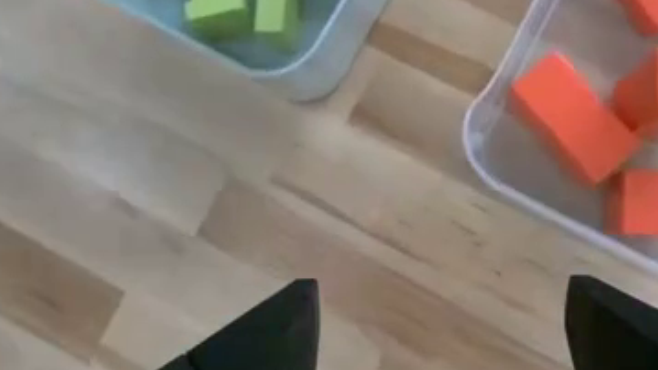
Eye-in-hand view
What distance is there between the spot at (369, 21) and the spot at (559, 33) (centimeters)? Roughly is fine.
10
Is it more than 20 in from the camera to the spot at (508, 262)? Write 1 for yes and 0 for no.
0
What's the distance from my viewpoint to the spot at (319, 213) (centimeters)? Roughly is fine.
32
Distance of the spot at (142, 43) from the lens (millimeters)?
346
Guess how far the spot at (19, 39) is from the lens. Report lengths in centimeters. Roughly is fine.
36
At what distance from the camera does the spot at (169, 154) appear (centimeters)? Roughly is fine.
34
